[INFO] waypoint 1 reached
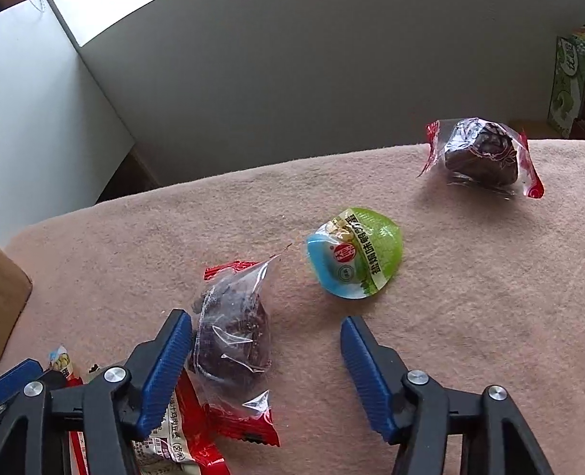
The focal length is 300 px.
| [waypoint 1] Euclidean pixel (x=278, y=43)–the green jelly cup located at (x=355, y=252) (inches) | 21 |
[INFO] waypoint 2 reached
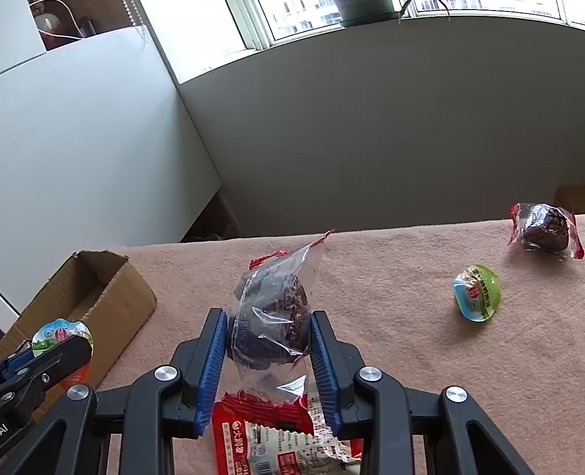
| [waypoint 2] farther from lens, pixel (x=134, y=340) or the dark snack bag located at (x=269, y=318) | pixel (x=134, y=340) |
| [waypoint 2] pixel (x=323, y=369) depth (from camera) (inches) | 3 |
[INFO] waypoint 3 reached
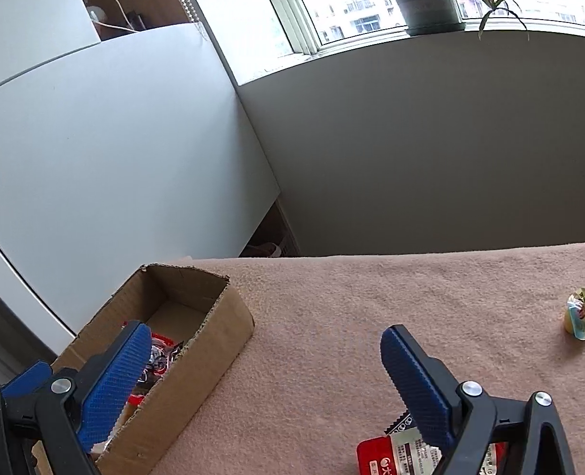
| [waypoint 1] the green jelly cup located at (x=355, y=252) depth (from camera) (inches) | 5 |
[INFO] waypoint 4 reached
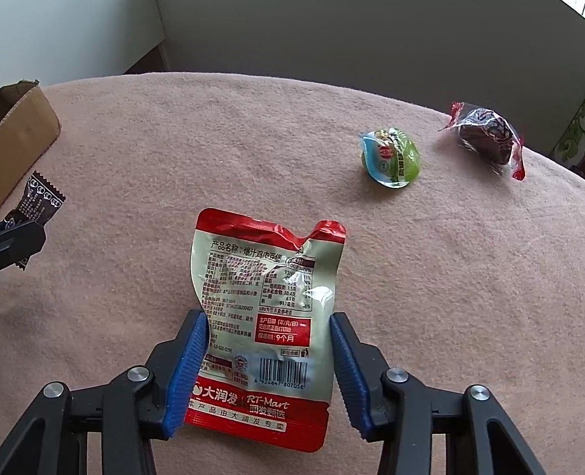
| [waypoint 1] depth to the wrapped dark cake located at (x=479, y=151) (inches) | 5 |
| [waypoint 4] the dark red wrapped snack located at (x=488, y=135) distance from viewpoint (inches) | 7 |
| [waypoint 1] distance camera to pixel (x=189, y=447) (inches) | 4 |
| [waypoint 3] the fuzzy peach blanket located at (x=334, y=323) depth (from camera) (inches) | 10 |
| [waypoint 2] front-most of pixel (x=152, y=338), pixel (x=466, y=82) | pixel (x=152, y=338) |
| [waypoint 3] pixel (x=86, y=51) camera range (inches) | 12 |
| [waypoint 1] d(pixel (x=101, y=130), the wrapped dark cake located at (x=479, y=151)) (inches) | 29 |
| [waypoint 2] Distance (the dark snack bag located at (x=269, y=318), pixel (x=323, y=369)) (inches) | 1 |
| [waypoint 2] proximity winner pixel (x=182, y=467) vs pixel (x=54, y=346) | pixel (x=54, y=346) |
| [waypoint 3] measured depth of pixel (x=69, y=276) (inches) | 12 |
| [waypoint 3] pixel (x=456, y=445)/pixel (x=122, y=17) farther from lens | pixel (x=122, y=17) |
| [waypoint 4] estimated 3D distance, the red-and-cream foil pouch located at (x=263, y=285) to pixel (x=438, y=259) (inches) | 4 |
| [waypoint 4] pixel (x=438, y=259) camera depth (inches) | 6 |
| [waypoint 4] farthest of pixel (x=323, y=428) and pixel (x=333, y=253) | pixel (x=333, y=253) |
